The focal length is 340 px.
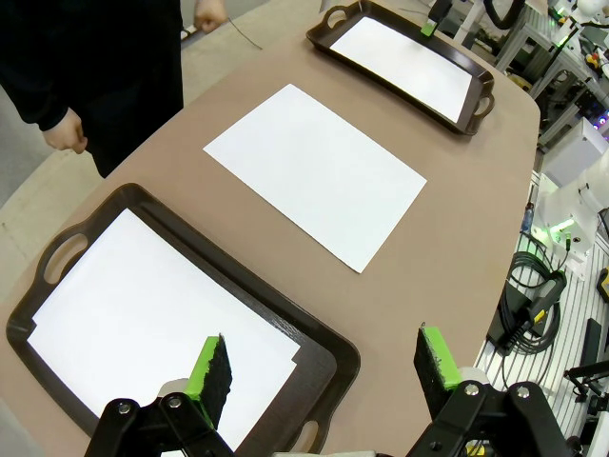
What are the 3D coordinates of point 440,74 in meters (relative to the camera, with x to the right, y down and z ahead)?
(0.295, -0.381, 0.667)

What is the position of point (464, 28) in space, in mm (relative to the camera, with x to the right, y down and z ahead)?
(994, -1377, 1723)

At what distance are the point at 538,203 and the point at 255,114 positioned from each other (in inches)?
29.67

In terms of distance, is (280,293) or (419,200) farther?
(419,200)

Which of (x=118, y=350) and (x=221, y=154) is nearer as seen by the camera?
(x=118, y=350)

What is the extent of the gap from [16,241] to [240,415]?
56.14 inches

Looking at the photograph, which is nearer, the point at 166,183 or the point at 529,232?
the point at 166,183

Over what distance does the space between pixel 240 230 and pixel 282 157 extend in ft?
0.45

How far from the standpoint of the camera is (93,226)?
405 mm

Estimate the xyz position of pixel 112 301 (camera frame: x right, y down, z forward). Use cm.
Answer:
(-24.9, 7.2, 38.4)

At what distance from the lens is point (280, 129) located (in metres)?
0.53

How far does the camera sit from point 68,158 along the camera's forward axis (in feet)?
4.26

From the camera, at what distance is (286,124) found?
53.7cm

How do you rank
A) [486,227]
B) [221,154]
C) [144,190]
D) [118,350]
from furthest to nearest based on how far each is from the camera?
[486,227] > [221,154] > [144,190] > [118,350]

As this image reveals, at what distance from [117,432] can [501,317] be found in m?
0.76

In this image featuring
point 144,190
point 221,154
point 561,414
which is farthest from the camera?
point 561,414

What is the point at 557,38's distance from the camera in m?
1.42

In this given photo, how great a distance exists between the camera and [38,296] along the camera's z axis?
35.7cm

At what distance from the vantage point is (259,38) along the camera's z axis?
182.4 centimetres

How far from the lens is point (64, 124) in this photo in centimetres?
46.3

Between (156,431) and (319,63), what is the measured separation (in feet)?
2.20

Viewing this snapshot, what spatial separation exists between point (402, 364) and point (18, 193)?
67.28 inches

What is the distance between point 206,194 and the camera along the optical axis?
46.4 centimetres
